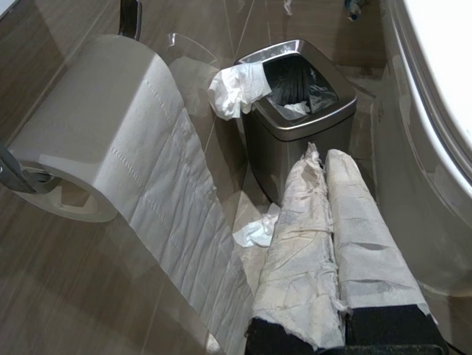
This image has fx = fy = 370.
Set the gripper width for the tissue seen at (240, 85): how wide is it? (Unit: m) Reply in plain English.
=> Side to side, the width of the tissue seen at (240, 85) is about 0.11 m.
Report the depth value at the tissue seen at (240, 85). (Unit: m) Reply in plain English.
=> In camera coordinates, the tissue seen at (240, 85) has a depth of 0.68 m.
